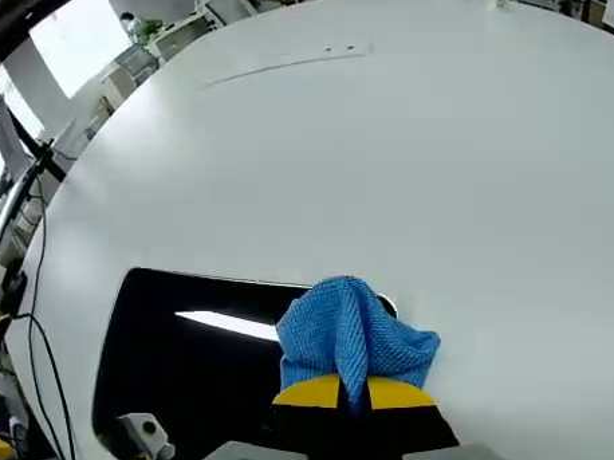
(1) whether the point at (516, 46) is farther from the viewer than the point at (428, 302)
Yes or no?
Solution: Yes
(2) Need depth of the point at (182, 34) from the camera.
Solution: Approx. 2891 mm
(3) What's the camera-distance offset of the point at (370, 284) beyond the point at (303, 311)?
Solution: Approx. 34 mm
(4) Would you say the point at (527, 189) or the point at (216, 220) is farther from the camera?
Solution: The point at (216, 220)
